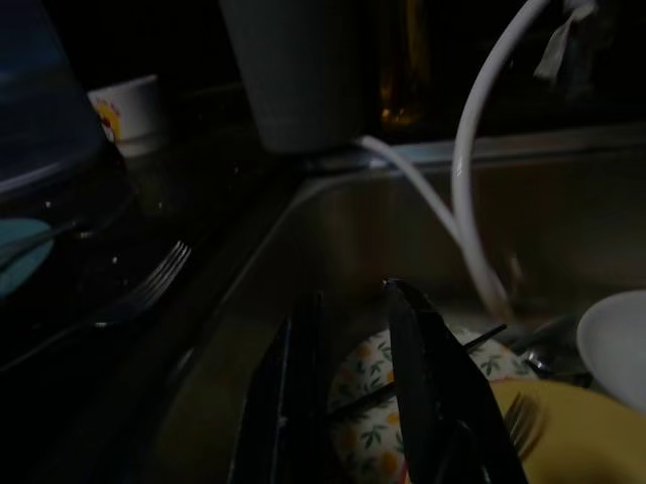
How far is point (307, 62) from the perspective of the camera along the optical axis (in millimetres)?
337

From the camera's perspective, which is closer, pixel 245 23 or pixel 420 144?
pixel 245 23

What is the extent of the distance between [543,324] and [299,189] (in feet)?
0.90

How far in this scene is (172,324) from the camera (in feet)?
0.71

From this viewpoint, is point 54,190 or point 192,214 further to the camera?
point 54,190

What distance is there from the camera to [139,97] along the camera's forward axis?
47.1 centimetres

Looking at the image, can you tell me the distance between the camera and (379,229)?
382mm

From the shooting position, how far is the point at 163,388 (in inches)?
7.80

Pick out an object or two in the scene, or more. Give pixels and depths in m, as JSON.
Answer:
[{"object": "floral plate", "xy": [373, 439], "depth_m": 0.329}]

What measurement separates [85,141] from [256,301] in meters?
0.36

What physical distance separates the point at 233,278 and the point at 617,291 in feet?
1.14

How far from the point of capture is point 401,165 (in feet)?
1.19

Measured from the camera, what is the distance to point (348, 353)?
0.40 metres

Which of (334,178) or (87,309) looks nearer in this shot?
(87,309)

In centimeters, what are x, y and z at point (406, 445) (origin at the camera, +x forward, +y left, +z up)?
(7.4, -1.6, -3.9)

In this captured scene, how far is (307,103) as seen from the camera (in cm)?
35.2

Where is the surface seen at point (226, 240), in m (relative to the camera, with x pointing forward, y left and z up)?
(0.281, 0.067, -0.004)

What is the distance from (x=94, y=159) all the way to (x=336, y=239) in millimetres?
339
